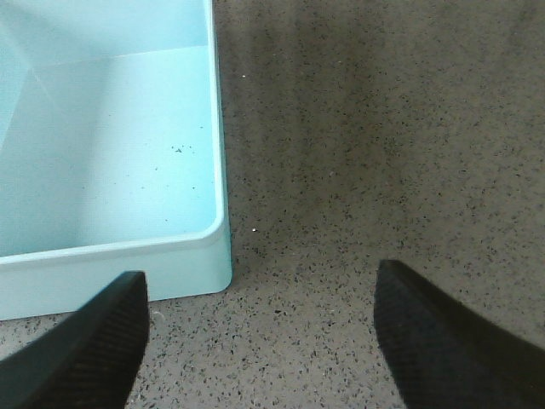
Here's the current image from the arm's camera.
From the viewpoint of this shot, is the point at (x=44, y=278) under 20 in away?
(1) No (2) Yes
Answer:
(2)
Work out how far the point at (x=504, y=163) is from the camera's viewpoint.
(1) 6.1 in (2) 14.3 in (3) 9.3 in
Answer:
(2)
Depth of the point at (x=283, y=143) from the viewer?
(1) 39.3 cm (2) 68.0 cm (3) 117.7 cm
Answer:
(1)
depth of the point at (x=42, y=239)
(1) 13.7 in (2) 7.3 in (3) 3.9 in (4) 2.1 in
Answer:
(1)
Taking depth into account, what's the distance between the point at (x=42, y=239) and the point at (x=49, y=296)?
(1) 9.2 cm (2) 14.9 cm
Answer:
(1)
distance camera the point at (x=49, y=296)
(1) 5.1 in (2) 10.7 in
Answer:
(2)
